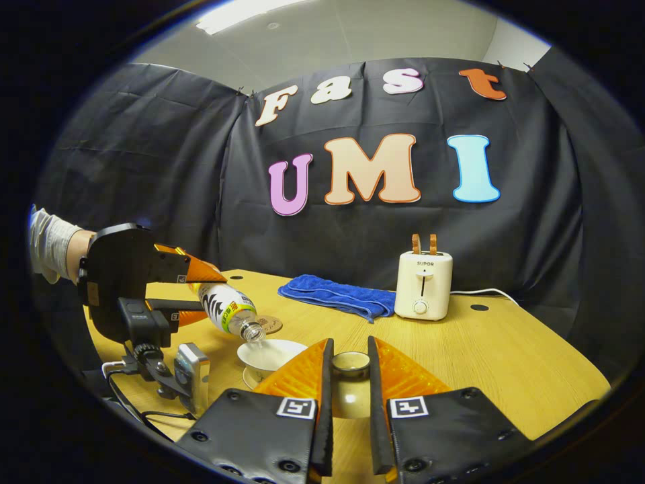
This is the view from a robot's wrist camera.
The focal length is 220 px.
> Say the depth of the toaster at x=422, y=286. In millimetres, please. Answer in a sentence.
Relative to the camera, the toaster at x=422, y=286 sits at a depth of 417 millimetres.
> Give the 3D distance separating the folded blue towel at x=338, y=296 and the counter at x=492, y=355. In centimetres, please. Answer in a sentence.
A straight line from the folded blue towel at x=338, y=296 to the counter at x=492, y=355 would be 40.9 centimetres long.
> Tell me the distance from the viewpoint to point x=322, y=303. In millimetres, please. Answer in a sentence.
In this image, the depth of point x=322, y=303 is roughly 551 millimetres.
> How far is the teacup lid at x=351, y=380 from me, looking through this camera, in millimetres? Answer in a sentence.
In camera coordinates, the teacup lid at x=351, y=380 has a depth of 97 millimetres.
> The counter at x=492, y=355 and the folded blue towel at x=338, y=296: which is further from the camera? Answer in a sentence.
When the counter at x=492, y=355 and the folded blue towel at x=338, y=296 are compared by camera distance, the farther is the folded blue towel.
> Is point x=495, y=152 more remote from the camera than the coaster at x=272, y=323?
Yes.
